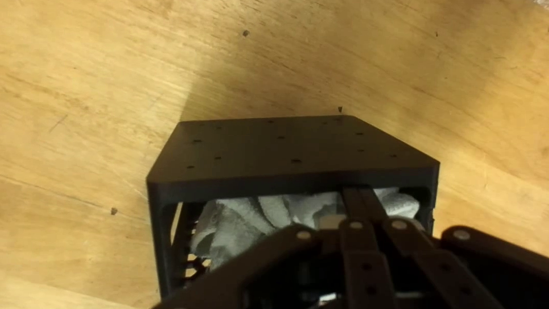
the black box @ (286, 148)–pixel (59, 167) distance: 7.2 inches
pixel (166, 290)–pixel (48, 225) distance: 6.8 inches
pixel (526, 102)–pixel (303, 295) distance: 11.8 inches
pixel (28, 269)–pixel (252, 10) distance: 10.4 inches
depth at the black box @ (286, 148): 8.1 inches
pixel (166, 290) z distance from camera: 6.9 inches
pixel (303, 295) camera depth: 4.8 inches
pixel (59, 167) depth from viewpoint: 11.2 inches
